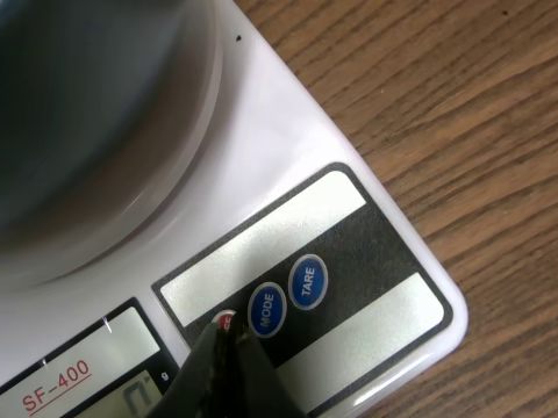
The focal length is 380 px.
If a tool sweeps the display located at <92, 373> rightward in the camera image, does the display located at <92, 373> get closer to the MODE button located at <264, 310>?
(a) no
(b) yes
b
Panning which way, left or right, would carry the scale located at <372, 250> out of view before it ever reaches the centre?
(a) left
(b) right
a
If this shot were displayed mirrored, like a selfie preview, is the display located at <92, 373> on the right or left of the MODE button located at <264, 310>?
(a) left
(b) right
b
